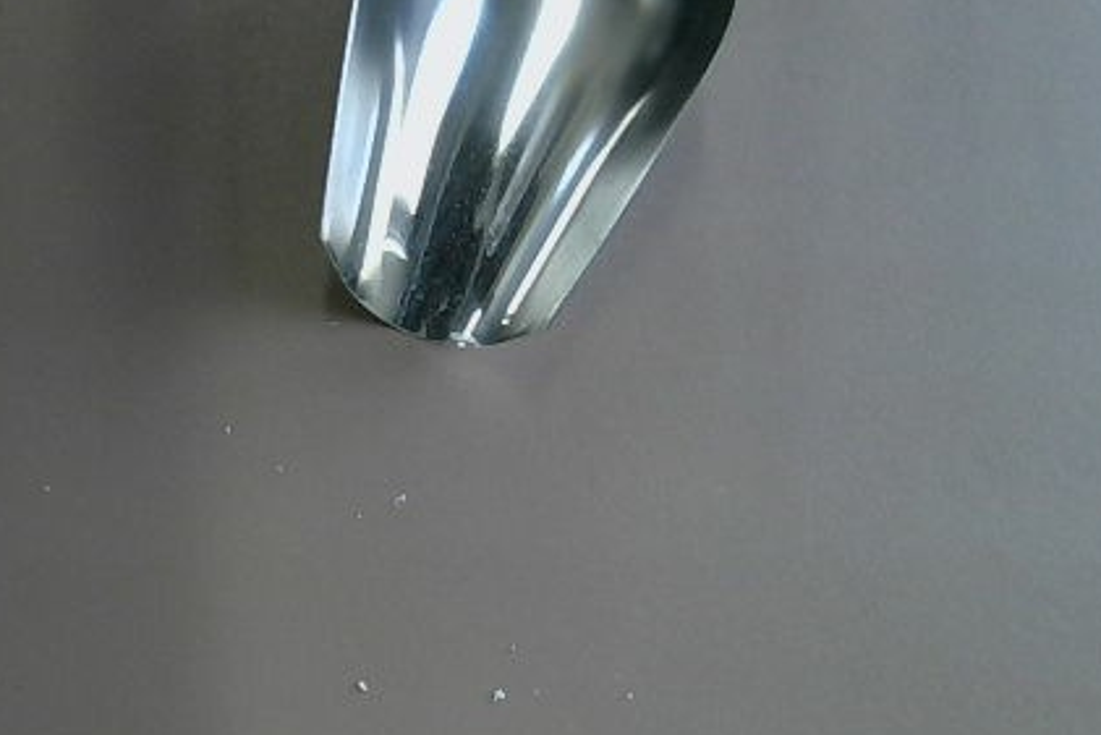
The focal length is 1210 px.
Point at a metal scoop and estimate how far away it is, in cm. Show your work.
Pixel: (532, 87)
Edges: (345, 57), (677, 112)
Apparent size = √((677 − 345)² + (112 − 57)²) = 337 px
Actual size ≈ 9.1 cm
Depth = focal length × actual size / apparent size = 1210 × 9.1 / 337 = 32.7 cm
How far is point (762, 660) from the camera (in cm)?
35.3
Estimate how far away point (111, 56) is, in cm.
34.9
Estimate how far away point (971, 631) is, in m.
0.355
